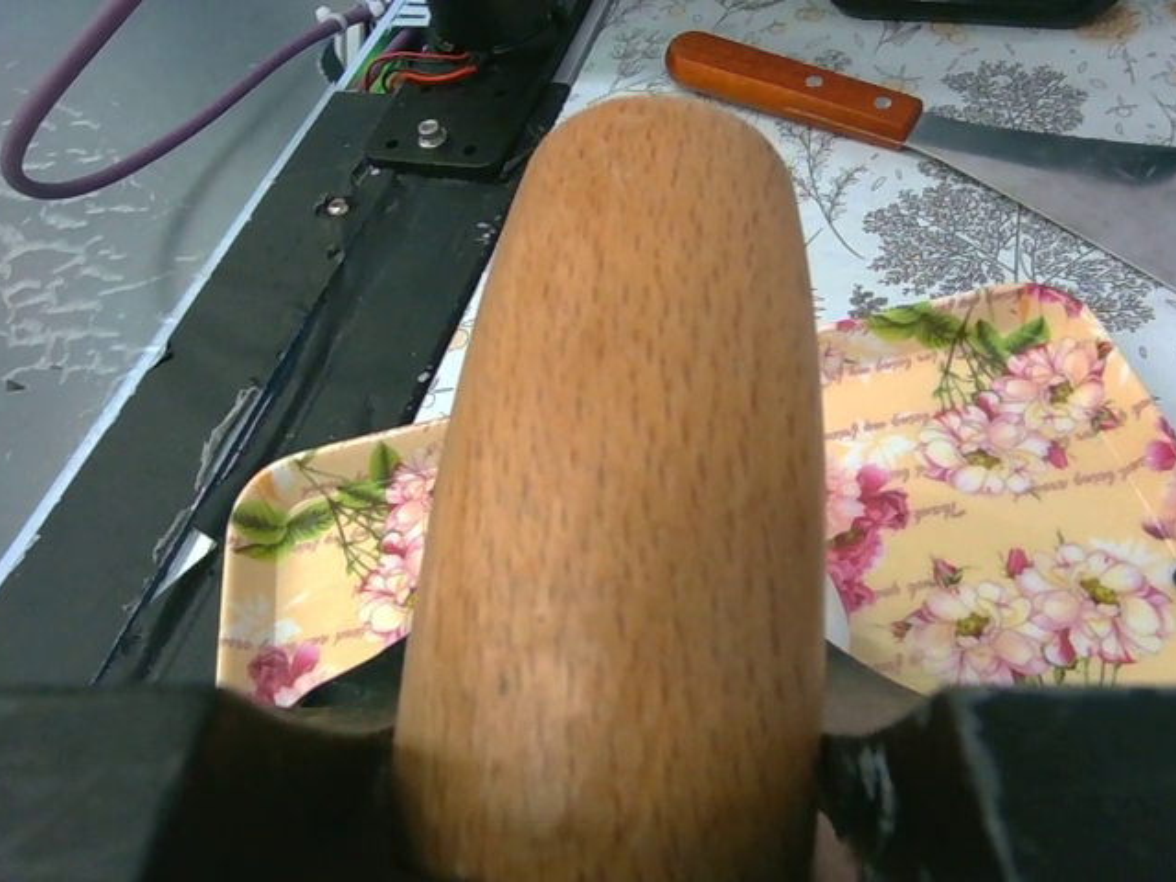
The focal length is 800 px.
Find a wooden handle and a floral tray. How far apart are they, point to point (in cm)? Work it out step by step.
Wooden handle: pixel (723, 68), depth ≈ 34.8 cm
Floral tray: pixel (1020, 495), depth ≈ 24.6 cm
Gap in the image plane ≈ 19.8 cm
Depth gap = 34.8 − 24.6 = 10.2 cm
Straight-line distance = √(gap in the image plane² + depth gap²) = √(19.8² + 10.2²) = 22.3 cm
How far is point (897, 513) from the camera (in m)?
0.248
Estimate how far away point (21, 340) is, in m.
0.346
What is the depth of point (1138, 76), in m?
0.334
